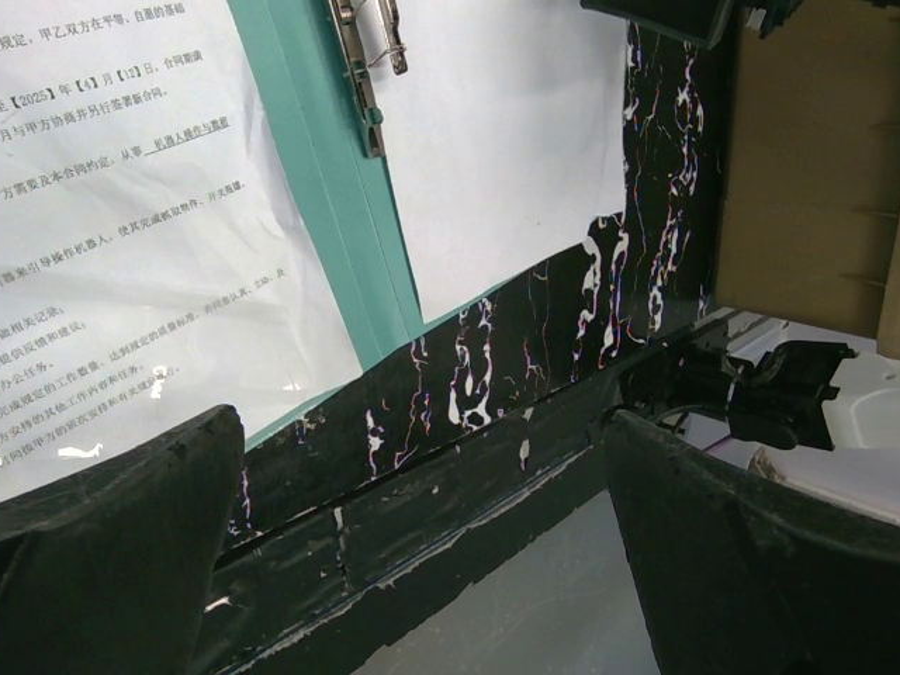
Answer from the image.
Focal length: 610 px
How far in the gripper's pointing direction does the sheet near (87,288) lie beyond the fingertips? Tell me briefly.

The sheet near (87,288): 83 millimetres.

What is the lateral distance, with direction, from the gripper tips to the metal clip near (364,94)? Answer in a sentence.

That's 29 millimetres to the left.

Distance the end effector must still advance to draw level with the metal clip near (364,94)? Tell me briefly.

Approx. 193 millimetres.

